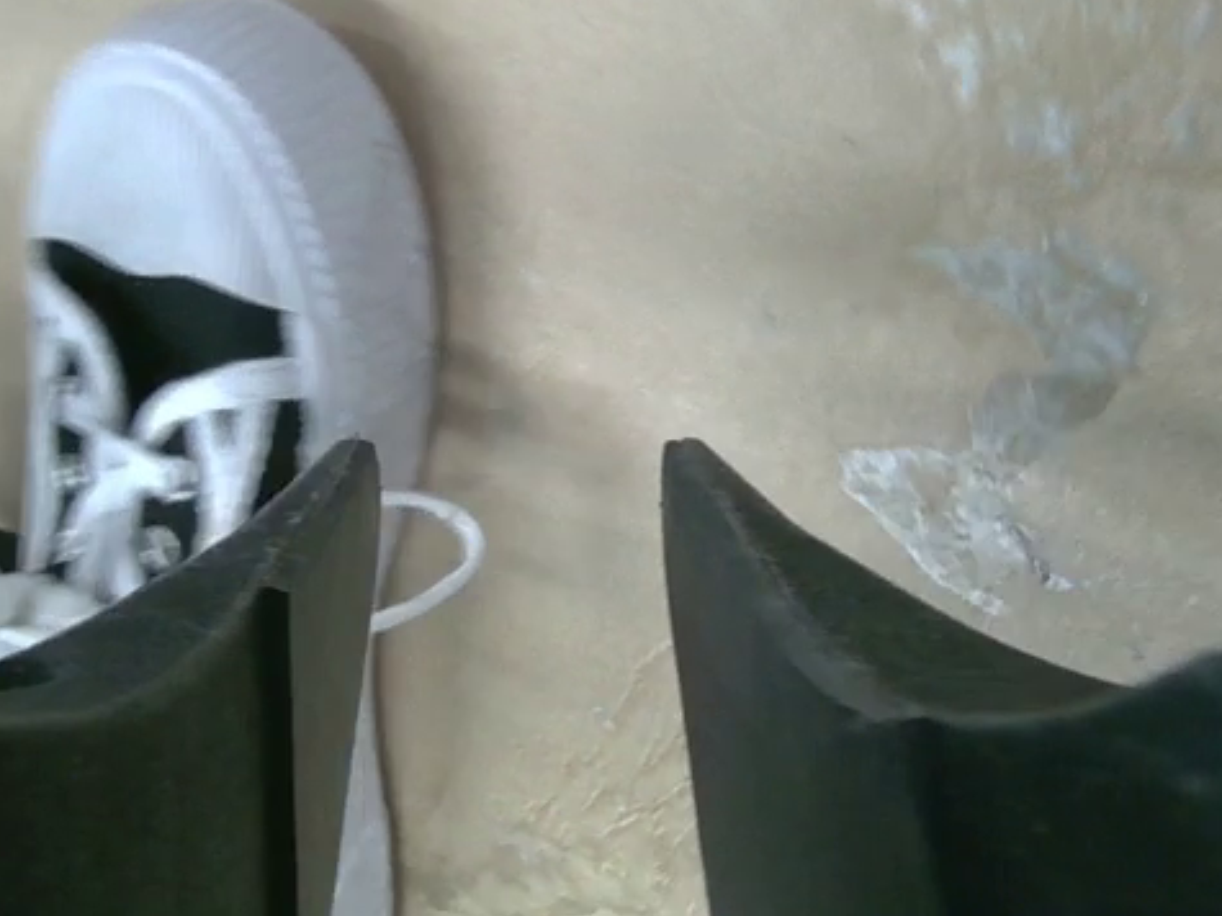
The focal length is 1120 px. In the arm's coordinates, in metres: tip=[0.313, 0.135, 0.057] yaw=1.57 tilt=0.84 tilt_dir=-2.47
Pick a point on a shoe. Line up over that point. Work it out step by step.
Shoe: pixel (225, 263)
Going straight down, the gripper lands at: (700, 364)
Gap right in the image ~ -0.071 m
Gap up in the image ~ 0.016 m
Image right, in the arm's axes = (cos(yaw), sin(yaw)) = (cos(1.57), sin(1.57)) = (0.001, 1.000)
Image up, in the arm's axes = (-sin(yaw), cos(yaw)) = (-1.000, 0.001)
Move = gap right * image right + gap up * image up = -0.071 * (0.001, 1.000) + 0.016 * (-1.000, 0.001) = (-0.016, -0.071) m
Target = tip + move = (0.313, 0.135) + (-0.016, -0.071) = (0.297, 0.064) m
Length of the move = sqrt((-0.016)**2 + (-0.071)**2) = 0.073 m
Lined up to begin with (within 0.02 m)? 0.073 >= 0.02, so no
